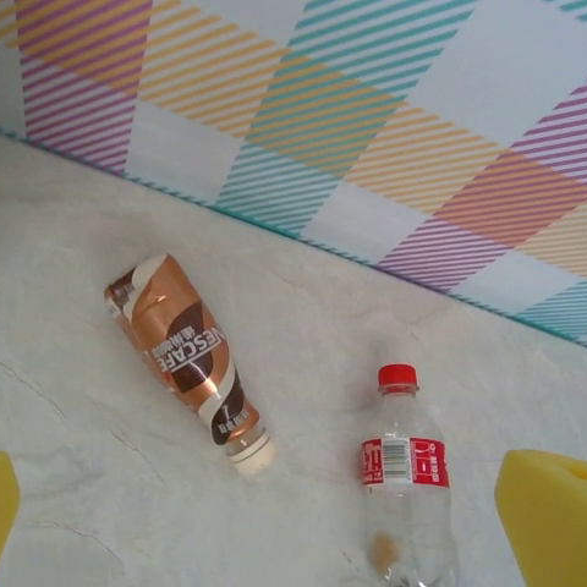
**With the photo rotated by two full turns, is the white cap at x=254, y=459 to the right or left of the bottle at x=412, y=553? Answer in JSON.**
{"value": "left"}

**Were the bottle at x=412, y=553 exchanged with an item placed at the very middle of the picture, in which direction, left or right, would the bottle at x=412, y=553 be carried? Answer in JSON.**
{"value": "left"}

